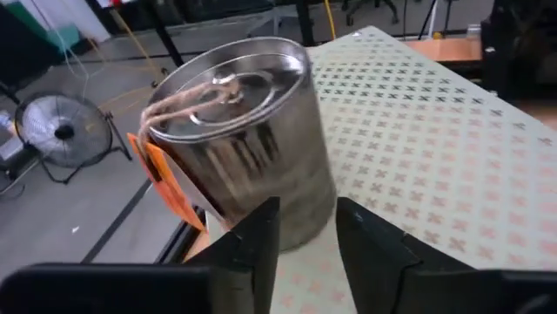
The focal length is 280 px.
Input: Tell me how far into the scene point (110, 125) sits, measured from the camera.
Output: 202.2 cm
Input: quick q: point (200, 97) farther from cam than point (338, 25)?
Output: no
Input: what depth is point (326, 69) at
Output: 27.6 cm
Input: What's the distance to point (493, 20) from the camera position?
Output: 44.9 cm
